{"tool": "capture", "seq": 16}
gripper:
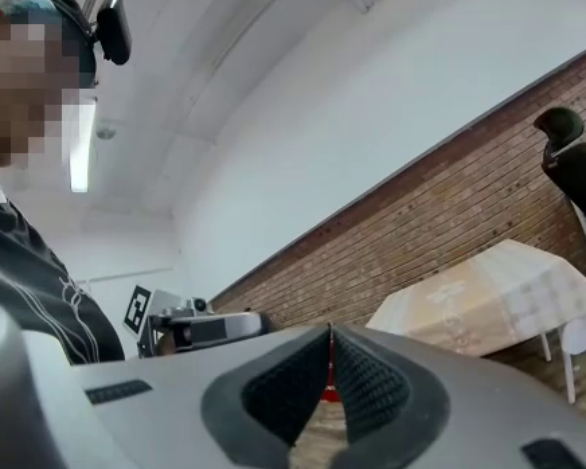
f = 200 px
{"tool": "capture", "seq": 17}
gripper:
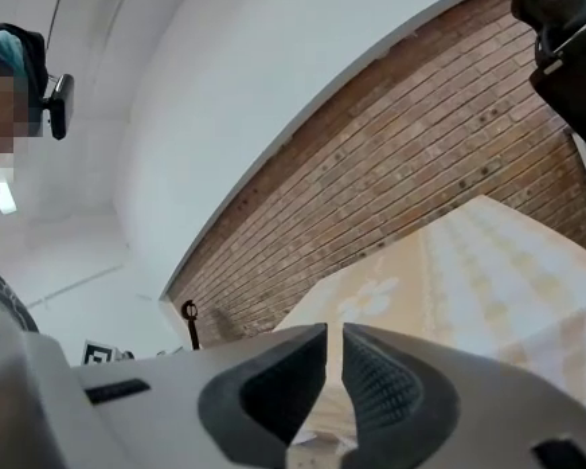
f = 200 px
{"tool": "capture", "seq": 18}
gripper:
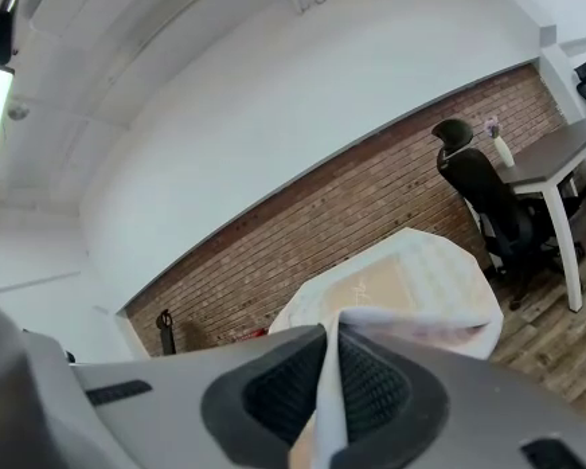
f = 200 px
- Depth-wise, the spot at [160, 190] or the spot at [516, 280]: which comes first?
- the spot at [516, 280]
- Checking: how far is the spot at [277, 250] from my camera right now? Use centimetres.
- 163.7 cm
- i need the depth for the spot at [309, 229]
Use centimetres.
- 153.8 cm
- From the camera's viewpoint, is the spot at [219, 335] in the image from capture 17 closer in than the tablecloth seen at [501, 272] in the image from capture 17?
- no
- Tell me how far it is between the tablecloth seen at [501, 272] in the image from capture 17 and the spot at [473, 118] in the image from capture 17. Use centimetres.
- 72.2 cm
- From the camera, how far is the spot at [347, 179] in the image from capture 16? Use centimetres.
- 134.6 cm
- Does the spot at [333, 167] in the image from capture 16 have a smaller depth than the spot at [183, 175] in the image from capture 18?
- yes
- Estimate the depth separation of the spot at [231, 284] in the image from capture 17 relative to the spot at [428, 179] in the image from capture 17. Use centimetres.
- 98.9 cm
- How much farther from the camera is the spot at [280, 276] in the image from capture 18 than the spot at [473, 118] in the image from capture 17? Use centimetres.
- 112.0 cm
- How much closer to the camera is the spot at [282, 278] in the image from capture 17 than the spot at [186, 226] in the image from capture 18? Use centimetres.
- 38.7 cm
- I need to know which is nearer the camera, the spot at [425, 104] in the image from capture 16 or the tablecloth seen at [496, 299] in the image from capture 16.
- the tablecloth seen at [496, 299] in the image from capture 16
